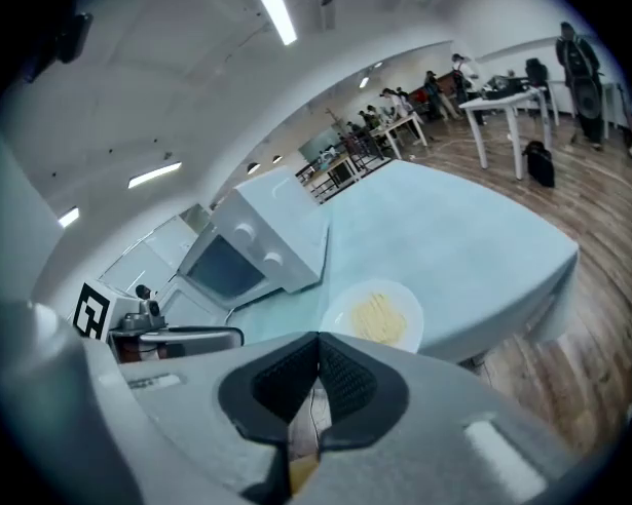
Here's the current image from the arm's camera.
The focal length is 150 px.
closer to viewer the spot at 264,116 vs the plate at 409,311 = The plate at 409,311
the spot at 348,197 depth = 65.7cm
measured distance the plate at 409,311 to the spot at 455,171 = 228.4cm
